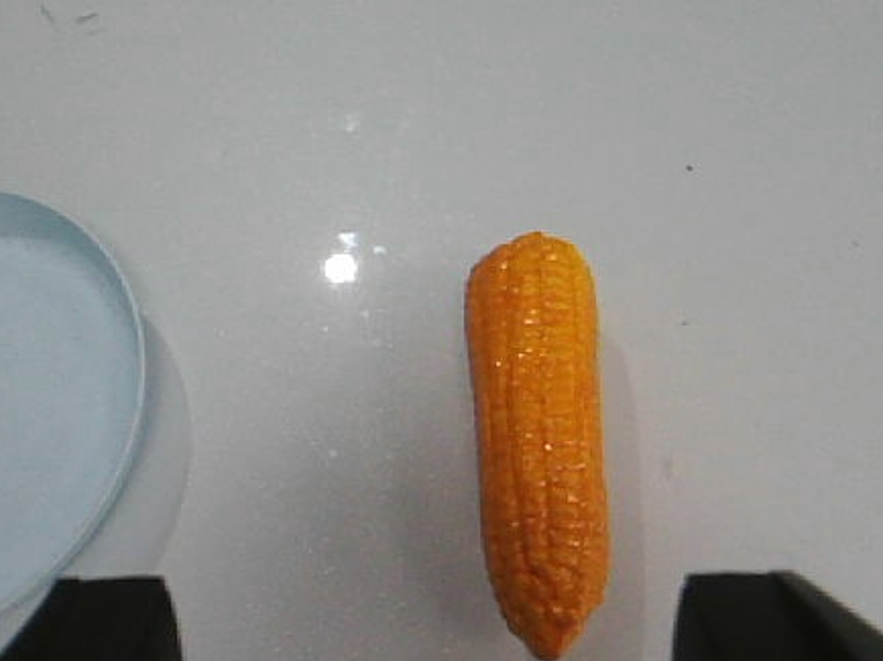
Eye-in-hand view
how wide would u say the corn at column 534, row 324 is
4 cm.
